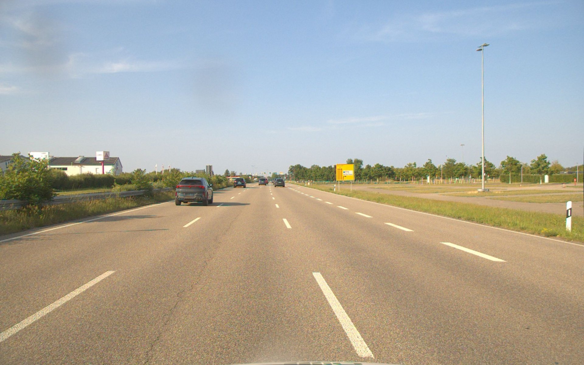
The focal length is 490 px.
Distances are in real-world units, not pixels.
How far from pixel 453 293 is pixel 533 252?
5310 millimetres

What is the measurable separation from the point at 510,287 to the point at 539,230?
9444 mm

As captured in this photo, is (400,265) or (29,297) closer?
(29,297)

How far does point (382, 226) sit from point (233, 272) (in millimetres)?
9666

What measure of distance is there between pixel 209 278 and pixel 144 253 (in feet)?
9.96

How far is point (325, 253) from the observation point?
1055cm

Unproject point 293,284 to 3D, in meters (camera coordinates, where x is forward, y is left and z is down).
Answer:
(7.34, 0.05, 1.49)

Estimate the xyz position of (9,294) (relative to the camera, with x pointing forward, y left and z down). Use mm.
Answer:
(6507, 3804, 1449)

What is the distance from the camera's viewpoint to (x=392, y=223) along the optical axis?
18245 mm

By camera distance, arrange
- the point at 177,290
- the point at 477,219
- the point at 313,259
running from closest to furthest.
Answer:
1. the point at 177,290
2. the point at 313,259
3. the point at 477,219

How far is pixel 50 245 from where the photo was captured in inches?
440

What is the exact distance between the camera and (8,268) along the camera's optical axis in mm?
8242

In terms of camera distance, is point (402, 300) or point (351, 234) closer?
point (402, 300)

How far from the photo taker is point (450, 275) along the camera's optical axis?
26.9 feet

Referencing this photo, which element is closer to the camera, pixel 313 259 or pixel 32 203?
pixel 313 259

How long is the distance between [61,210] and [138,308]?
48.1 feet

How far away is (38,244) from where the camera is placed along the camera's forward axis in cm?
1134

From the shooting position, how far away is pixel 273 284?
7.21 m

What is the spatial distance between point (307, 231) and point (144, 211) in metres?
11.2

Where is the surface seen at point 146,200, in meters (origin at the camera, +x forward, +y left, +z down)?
(31.13, 9.53, 1.30)

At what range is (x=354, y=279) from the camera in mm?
7712

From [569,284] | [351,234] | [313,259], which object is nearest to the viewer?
[569,284]

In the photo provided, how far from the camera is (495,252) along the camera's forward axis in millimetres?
10892
